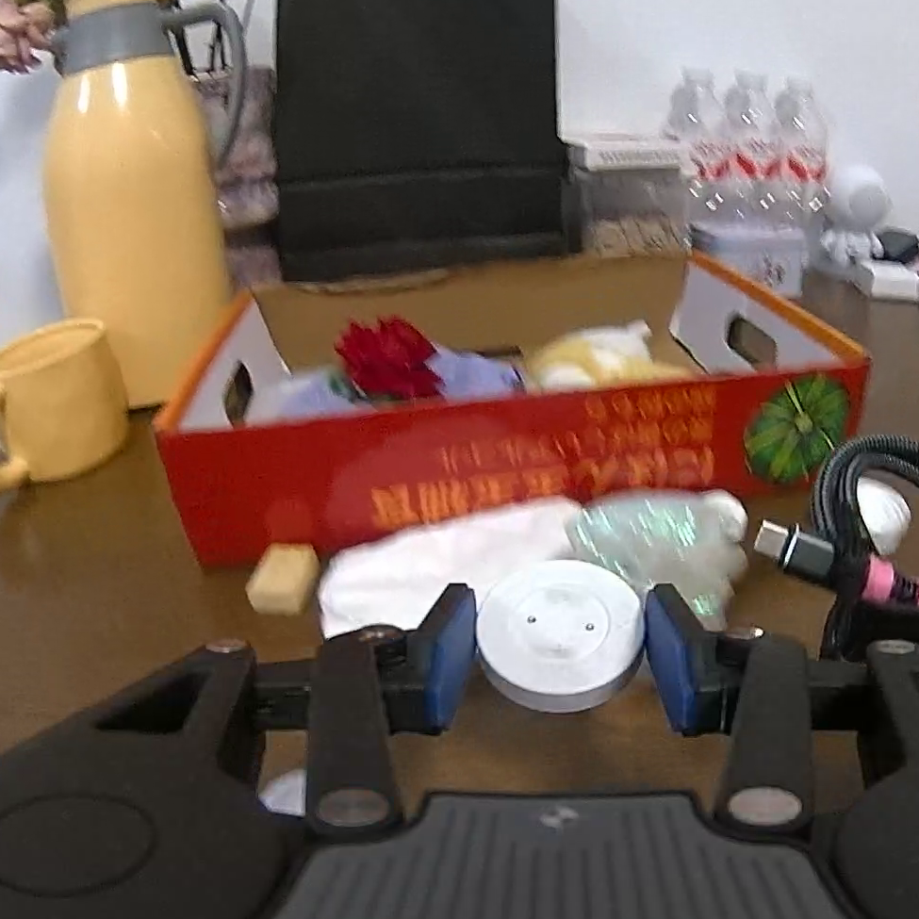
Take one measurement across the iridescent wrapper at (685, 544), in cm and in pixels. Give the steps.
Physical size: about 5.6 cm
Opposite edges: (595, 502), (742, 572)
Size in pixels = sqrt((742 - 595)^2 + (572 - 502)^2) = 163 px
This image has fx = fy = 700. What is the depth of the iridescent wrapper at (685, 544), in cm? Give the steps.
Depth = focal length * physical size / size in pixels = 700 * 5.6 / 163 = 24.0 cm
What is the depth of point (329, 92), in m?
0.536
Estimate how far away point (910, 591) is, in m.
0.155
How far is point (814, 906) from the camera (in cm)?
4.5
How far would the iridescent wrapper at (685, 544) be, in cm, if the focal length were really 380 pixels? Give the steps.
Depth = focal length * physical size / size in pixels = 380 * 5.6 / 163 = 13.1 cm
